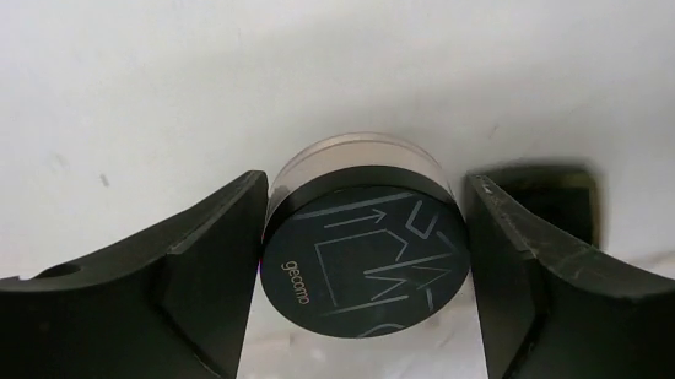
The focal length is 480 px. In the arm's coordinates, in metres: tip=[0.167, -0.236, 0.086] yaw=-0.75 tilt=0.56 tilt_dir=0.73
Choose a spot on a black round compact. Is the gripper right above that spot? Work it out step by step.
Black round compact: at (366, 255)
Going straight down, the gripper lands at: (366, 185)
Offset right in the picture ≈ 0.000 m
Offset up in the picture ≈ -0.010 m
Picture right, in the arm's axes = (cos(yaw), sin(yaw)) = (cos(-0.75), sin(-0.75)) = (0.732, -0.682)
Picture up, in the arm's axes = (-sin(yaw), cos(yaw)) = (0.682, 0.732)
Move = offset right × picture right + offset up × picture up = 0.000 × (0.732, -0.682) + (-0.010) × (0.682, 0.732) = (-0.007, -0.007) m
New position = tip + move = (0.167, -0.236) + (-0.007, -0.007) = (0.160, -0.243) m
Distance to move = √((-0.007)² + (-0.007)²) = 0.010 m
Lined up (within 0.02 m)? 0.010 < 0.02, so yes
